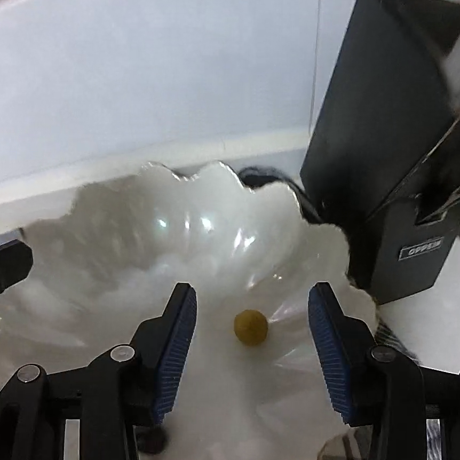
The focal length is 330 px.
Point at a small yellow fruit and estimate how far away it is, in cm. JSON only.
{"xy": [251, 327], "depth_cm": 22.9}
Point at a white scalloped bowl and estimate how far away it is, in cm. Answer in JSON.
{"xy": [163, 220], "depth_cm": 29.3}
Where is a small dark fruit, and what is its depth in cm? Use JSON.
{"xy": [155, 441], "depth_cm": 17.4}
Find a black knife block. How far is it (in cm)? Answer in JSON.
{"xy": [387, 156], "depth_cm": 17.5}
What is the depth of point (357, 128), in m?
0.206
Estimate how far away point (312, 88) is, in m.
0.323
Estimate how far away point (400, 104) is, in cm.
15.2
